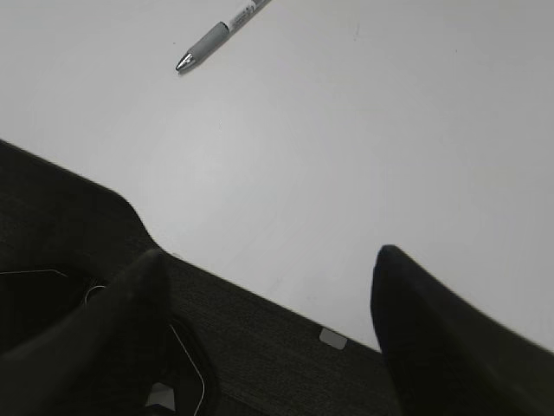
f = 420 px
The side offset from the fingertips to the grey-gripped pen at <213, 38> works out to 1.7 in to the left.
The estimated depth of the grey-gripped pen at <213, 38> from the camera is 13.4 in.
